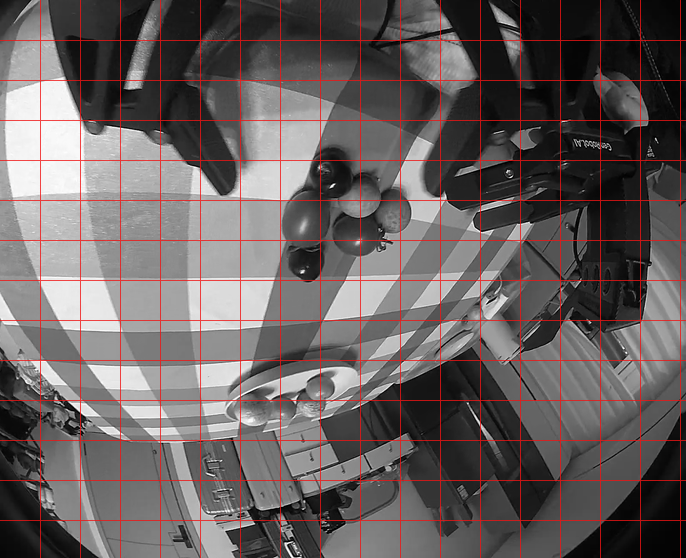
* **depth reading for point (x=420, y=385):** 2114mm.
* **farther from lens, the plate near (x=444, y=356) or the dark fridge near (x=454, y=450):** The dark fridge.
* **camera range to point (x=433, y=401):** 1991mm.
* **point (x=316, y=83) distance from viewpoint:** 113mm.
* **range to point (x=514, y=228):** 320mm.
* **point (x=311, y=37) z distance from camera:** 94mm.
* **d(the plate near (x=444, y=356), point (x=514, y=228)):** 857mm.
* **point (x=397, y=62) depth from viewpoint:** 120mm.
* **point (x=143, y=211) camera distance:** 120mm.
